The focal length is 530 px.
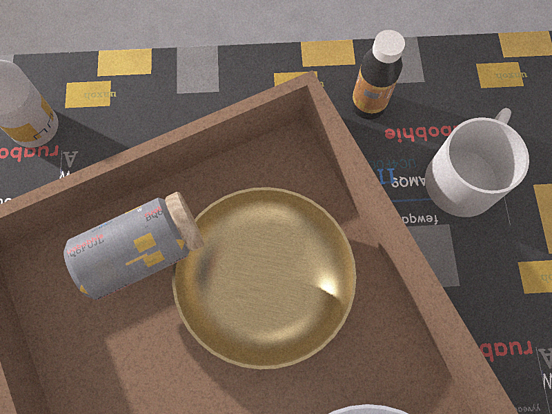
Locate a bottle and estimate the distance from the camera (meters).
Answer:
(378,75), 0.548 meters

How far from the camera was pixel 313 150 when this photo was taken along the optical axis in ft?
2.018

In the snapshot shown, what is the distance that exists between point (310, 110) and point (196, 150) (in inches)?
5.27

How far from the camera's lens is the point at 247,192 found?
1.801 feet

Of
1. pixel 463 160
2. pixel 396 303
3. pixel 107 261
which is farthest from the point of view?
pixel 463 160

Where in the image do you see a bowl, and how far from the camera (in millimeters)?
(265, 279), 562 millimeters

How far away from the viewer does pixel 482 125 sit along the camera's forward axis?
1.827 ft

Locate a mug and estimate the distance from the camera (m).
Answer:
(479, 164), 0.610 m

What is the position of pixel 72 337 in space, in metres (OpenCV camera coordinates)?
(-0.210, 0.134, 0.544)

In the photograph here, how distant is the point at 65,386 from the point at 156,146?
0.256 m

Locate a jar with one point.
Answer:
[132,246]

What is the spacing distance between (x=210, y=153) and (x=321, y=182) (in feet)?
0.426

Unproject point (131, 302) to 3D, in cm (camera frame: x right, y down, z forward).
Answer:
(-15.2, 10.0, 55.7)

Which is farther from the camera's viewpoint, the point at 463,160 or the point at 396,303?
the point at 463,160

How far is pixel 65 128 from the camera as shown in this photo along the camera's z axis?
624mm

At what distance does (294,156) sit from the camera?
0.612 m

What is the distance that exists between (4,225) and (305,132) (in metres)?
0.336

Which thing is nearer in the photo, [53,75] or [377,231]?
[377,231]

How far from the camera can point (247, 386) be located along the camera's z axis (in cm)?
53.1

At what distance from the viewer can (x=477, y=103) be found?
25.23 inches

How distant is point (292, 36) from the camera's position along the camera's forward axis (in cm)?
156.8
